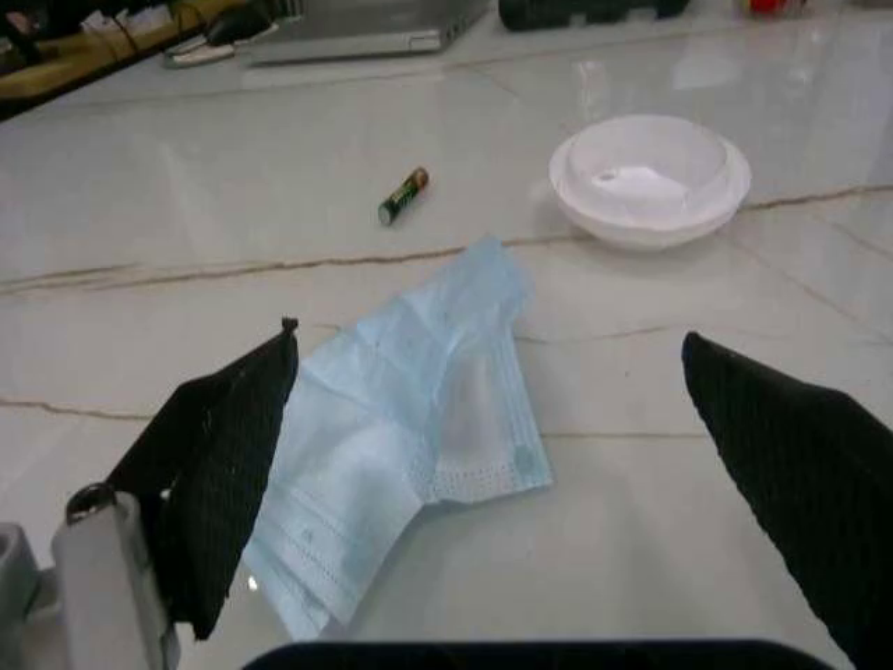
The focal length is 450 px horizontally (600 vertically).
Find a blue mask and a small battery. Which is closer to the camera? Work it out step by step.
Blue mask: at (408, 418), depth ≈ 16.3 cm
Small battery: at (413, 184), depth ≈ 27.2 cm
Compare the depths: 16.3 < 27.2
Answer: blue mask
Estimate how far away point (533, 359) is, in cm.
17.3
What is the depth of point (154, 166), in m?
0.396
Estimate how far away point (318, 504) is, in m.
0.147
